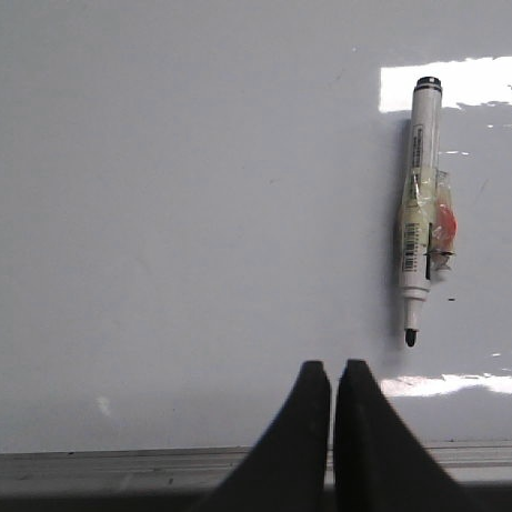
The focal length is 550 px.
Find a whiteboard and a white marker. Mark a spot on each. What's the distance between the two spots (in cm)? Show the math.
Whiteboard: at (178, 223), depth ≈ 28.2 cm
White marker: at (419, 211), depth ≈ 26.1 cm
Difference across the image ≈ 12.1 cm
Depth difference = 28.2 − 26.1 = 2.1 cm
Total distance = √(difference across the image² + depth difference²) = √(12.1² + 2.1²) = 12.3 cm
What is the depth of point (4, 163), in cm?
28.9
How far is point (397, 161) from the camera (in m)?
0.29
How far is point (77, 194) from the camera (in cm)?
28.6
